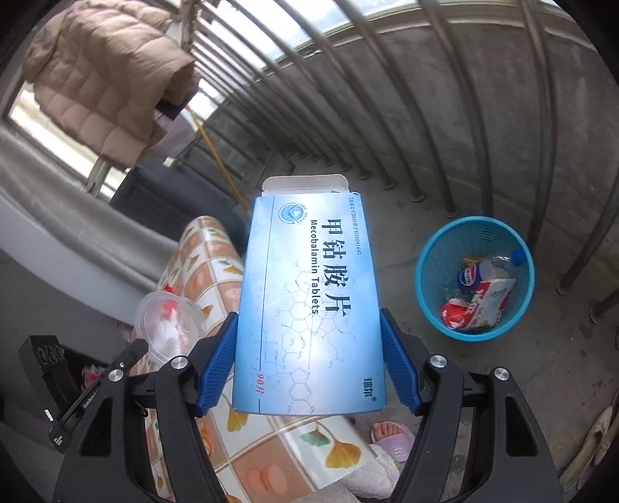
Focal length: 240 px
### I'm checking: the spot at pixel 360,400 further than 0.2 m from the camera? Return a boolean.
false

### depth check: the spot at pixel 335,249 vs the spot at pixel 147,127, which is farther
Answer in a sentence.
Checking the spot at pixel 335,249 against the spot at pixel 147,127, the farther from the camera turns out to be the spot at pixel 147,127.

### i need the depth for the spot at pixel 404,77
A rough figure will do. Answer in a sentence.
The spot at pixel 404,77 appears at a camera distance of 0.34 m.

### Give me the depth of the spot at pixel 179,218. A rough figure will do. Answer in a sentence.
By my estimate, the spot at pixel 179,218 is 1.05 m from the camera.

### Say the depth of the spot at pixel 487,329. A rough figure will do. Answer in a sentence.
The image puts the spot at pixel 487,329 at a depth of 0.40 m.

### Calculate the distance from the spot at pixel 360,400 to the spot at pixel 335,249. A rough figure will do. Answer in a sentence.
The estimated distance from the spot at pixel 335,249 to the spot at pixel 360,400 is 0.08 m.

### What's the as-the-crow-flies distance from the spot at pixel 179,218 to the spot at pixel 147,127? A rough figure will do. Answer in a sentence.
In the real scene, the spot at pixel 179,218 and the spot at pixel 147,127 are separated by 0.50 m, point to point.

